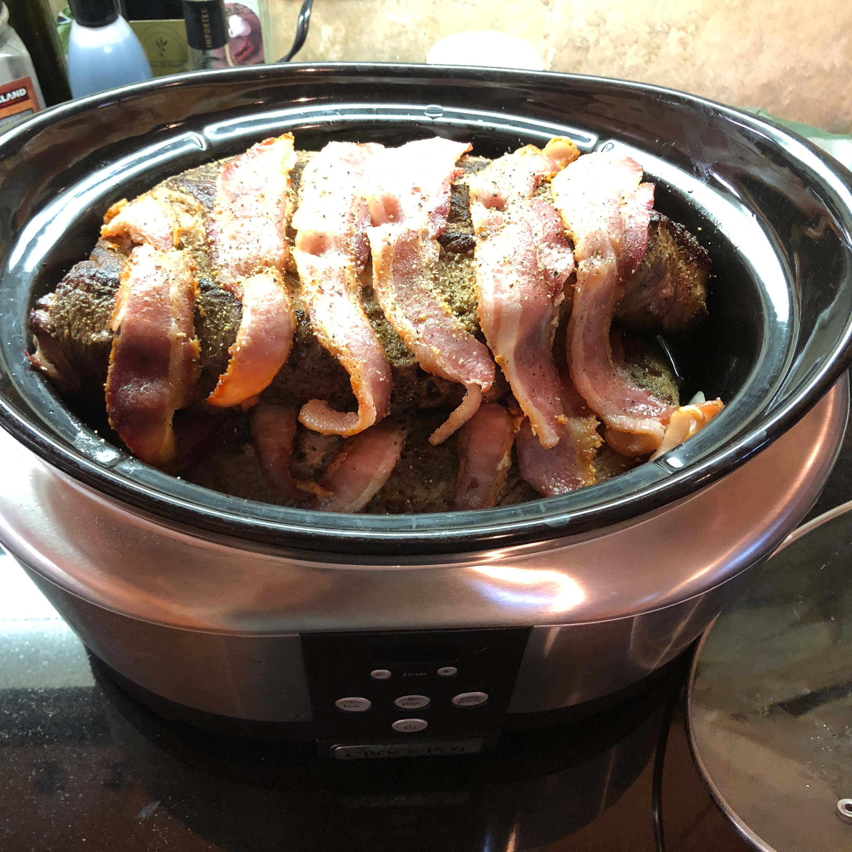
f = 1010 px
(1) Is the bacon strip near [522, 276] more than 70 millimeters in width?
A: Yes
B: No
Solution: B
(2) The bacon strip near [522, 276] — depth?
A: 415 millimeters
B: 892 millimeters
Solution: A
